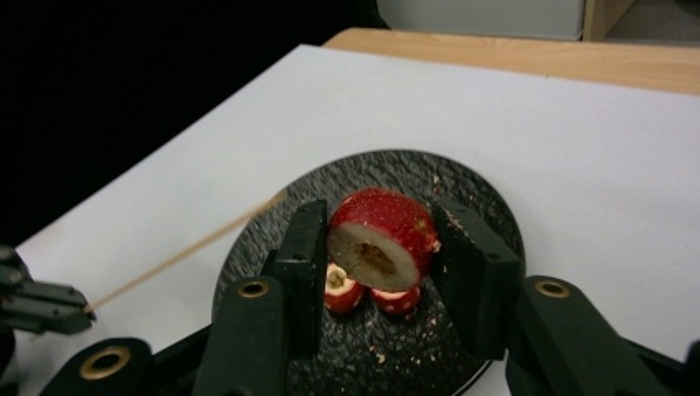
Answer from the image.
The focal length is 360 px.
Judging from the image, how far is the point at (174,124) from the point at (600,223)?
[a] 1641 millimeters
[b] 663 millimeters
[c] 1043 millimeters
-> [b] 663 millimeters
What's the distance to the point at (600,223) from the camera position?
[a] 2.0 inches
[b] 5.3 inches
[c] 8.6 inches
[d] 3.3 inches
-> [c] 8.6 inches
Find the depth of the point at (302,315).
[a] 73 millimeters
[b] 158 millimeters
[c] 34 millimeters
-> [a] 73 millimeters
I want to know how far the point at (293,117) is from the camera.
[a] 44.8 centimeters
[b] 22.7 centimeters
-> [a] 44.8 centimeters
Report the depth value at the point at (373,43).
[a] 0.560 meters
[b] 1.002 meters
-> [a] 0.560 meters
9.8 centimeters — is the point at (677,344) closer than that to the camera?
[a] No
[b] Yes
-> [a] No
